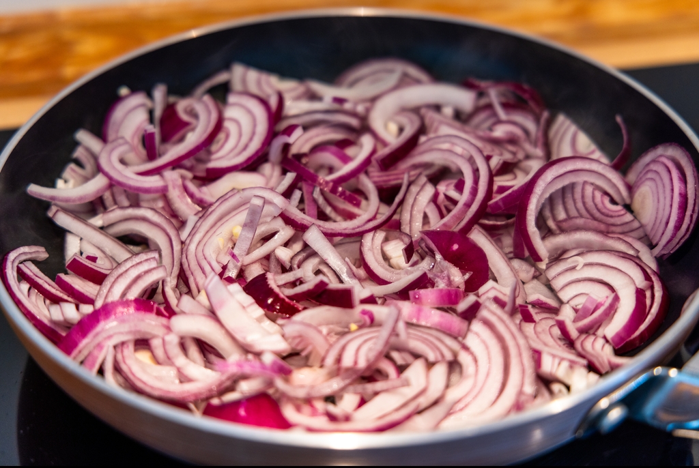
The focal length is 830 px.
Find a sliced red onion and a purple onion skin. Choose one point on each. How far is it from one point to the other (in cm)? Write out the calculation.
Sliced red onion: at (556, 181), depth ≈ 37.4 cm
Purple onion skin: at (251, 412), depth ≈ 30.3 cm
Offset across the image ≈ 15.7 cm
Depth offset = 37.4 − 30.3 = 7.1 cm
Total distance = √(offset across the image² + depth offset²) = √(15.7² + 7.1²) = 17.2 cm
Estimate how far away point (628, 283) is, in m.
0.35
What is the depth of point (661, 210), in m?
0.37
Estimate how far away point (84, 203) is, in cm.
39.3
